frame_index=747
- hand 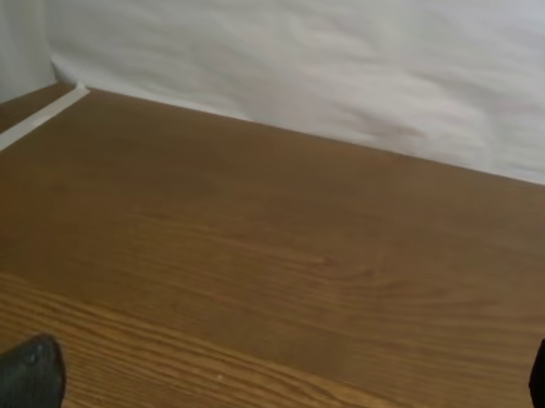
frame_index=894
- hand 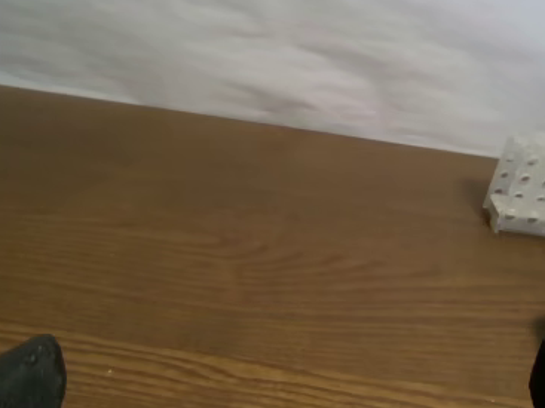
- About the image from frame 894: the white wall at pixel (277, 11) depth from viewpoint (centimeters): 56.5
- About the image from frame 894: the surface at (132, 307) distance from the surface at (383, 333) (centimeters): 17.8
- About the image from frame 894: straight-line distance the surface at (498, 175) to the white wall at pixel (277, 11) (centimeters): 31.3
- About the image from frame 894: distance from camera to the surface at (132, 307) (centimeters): 34.3
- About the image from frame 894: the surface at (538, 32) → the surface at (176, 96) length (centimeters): 45.2
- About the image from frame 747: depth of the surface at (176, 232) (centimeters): 43.9
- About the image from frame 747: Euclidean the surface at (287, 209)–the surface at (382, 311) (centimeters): 15.7
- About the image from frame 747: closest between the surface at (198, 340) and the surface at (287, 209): surface at (198, 340)
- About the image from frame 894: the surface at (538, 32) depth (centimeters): 53.5
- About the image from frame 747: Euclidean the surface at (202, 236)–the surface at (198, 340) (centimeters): 12.3
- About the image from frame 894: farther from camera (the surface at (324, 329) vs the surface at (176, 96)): surface at (176, 96)
